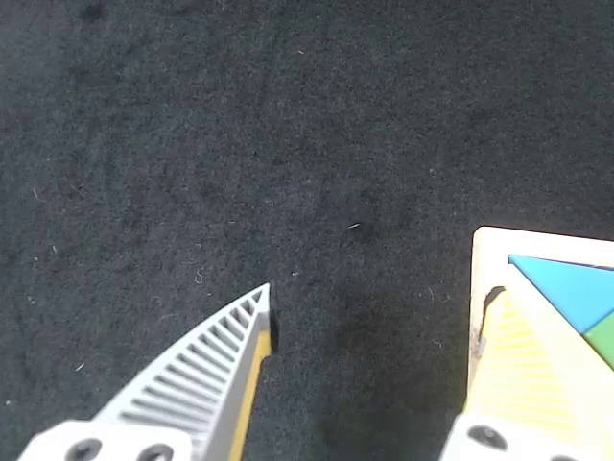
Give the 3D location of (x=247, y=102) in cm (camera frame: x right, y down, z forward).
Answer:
(-2.2, -5.5, 19.6)

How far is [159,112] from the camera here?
7.78 inches

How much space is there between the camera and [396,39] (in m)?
0.203

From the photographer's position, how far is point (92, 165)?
0.624ft

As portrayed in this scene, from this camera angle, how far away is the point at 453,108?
18.8 cm

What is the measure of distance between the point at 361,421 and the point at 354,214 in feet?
0.245

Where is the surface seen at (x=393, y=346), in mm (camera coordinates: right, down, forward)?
(35, 43, 155)

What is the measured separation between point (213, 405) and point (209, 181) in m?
0.113

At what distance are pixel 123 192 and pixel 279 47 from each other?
9.8 cm

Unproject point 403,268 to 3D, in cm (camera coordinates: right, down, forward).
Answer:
(4.0, 1.6, 16.4)

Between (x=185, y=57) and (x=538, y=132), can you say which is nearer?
(x=538, y=132)

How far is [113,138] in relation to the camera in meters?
0.194

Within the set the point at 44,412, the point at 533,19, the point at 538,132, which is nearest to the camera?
the point at 44,412

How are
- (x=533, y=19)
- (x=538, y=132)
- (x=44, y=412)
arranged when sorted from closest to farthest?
(x=44, y=412), (x=538, y=132), (x=533, y=19)

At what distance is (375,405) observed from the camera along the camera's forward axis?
14.9cm

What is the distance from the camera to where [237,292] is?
0.540ft

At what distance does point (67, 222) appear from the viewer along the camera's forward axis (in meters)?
0.181

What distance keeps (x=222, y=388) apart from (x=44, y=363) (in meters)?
0.105

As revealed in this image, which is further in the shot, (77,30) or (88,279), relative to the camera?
(77,30)

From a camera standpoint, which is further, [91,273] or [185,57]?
[185,57]

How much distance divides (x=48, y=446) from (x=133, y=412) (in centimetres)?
1.6

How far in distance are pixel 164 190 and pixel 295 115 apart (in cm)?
6.5

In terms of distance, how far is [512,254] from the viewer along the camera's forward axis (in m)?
0.153
